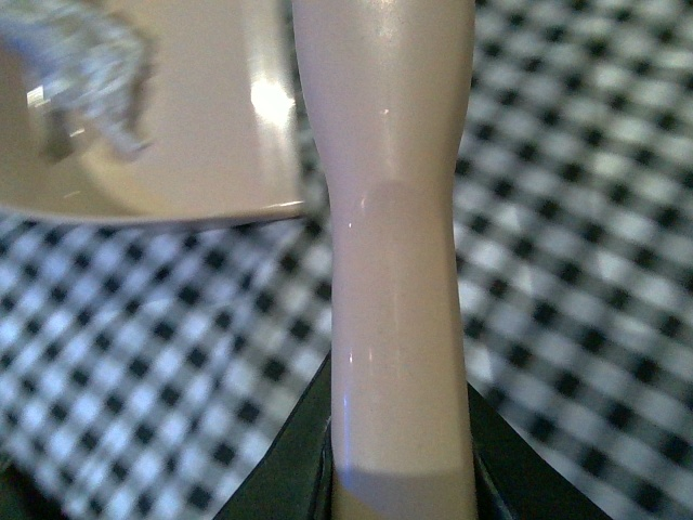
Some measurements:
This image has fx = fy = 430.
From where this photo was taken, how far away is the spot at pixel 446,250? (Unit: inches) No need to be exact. The camera is 3 in from the spot at pixel 446,250.
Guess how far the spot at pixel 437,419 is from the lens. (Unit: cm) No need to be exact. Approximately 7 cm.
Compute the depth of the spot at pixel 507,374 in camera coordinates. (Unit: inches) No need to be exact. Close to 7 in.
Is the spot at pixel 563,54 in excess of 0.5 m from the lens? no
